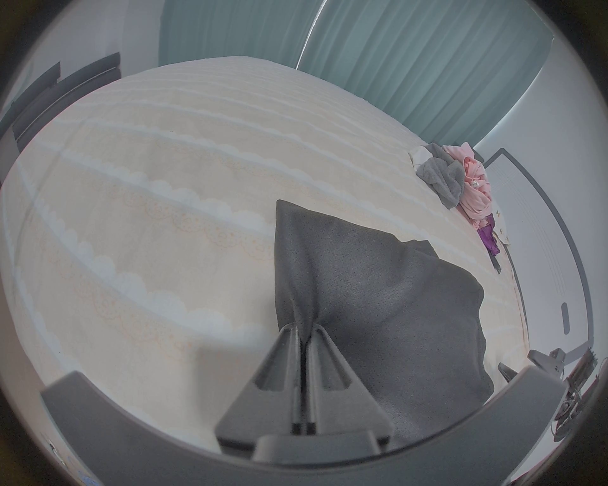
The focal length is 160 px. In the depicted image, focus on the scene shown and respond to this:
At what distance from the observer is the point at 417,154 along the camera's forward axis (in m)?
0.360

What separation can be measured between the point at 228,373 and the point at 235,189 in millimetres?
135

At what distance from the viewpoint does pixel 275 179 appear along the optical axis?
0.153m

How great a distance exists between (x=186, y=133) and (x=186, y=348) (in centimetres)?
21.6

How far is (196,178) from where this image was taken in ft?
0.403

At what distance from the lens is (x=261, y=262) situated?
0.111 meters

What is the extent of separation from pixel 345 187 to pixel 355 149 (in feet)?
0.422

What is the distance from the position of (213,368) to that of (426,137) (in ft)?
6.267

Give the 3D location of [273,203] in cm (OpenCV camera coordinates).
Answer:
(-2.6, -3.5, 13.9)

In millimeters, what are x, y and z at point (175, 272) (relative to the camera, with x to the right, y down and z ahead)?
(-81, 19, 86)

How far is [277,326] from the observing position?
0.311 ft

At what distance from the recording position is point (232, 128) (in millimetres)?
174

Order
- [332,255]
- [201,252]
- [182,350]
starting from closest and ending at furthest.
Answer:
[182,350] < [201,252] < [332,255]

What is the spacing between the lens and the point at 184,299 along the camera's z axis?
0.082 metres

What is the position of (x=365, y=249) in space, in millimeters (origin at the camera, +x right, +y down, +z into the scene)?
(56, 6, 144)

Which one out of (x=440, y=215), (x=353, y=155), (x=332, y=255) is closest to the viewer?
(x=332, y=255)

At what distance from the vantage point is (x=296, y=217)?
0.432 ft

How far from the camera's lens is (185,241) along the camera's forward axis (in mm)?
97

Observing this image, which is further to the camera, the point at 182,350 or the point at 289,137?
the point at 289,137

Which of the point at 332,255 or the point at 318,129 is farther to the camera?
the point at 318,129

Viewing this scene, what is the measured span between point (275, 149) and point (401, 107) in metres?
1.549

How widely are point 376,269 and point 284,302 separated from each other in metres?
0.087

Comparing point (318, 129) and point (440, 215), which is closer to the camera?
point (318, 129)
